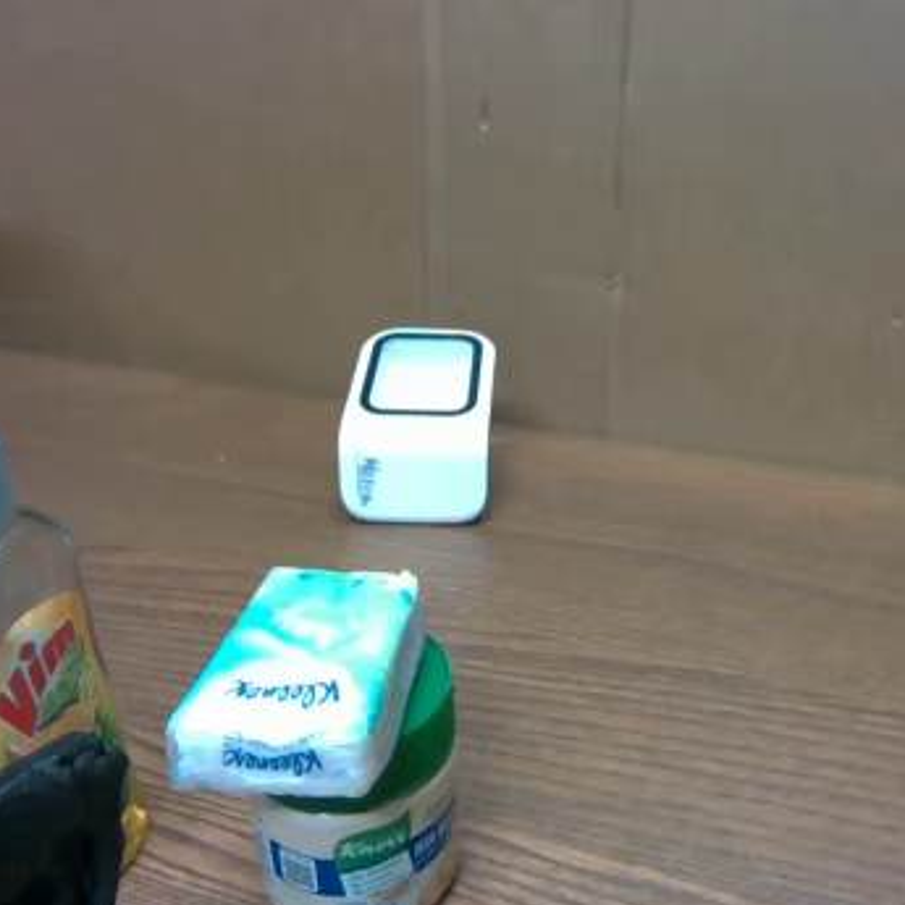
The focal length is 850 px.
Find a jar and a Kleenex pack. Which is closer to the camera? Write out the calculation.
Jar: at (358, 851), depth ≈ 25.0 cm
Kleenex pack: at (289, 717), depth ≈ 21.1 cm
Compare the depths: 21.1 < 25.0
Answer: Kleenex pack
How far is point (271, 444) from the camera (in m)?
0.626
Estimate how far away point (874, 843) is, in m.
0.316
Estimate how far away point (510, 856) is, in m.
0.306
